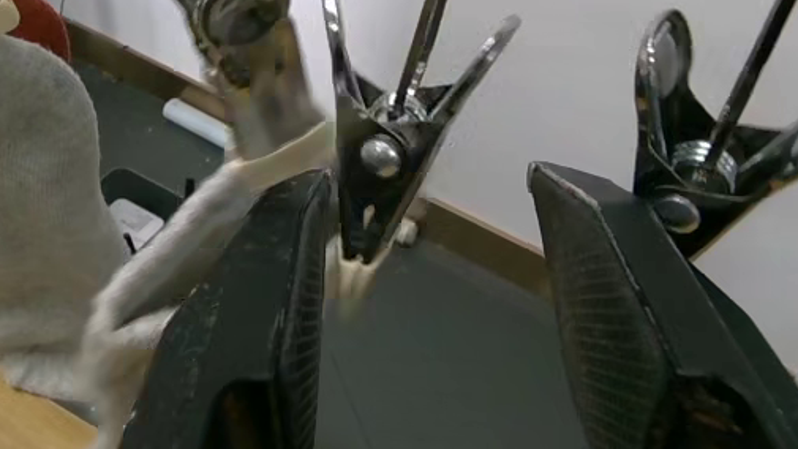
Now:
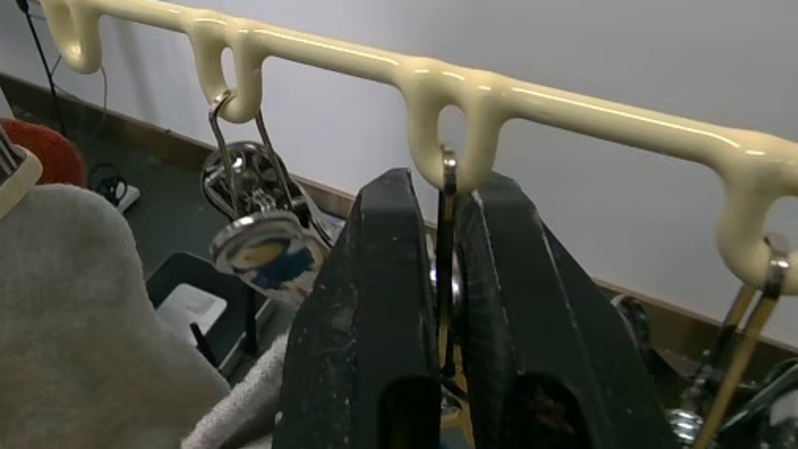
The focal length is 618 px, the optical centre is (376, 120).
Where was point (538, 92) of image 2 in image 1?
moved
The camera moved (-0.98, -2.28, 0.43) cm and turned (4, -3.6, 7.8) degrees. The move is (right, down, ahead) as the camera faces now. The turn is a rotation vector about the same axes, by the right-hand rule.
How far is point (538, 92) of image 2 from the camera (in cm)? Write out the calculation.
In image 1: it moved, so can't triangulate
Estimated depth ≈ 9.5 cm
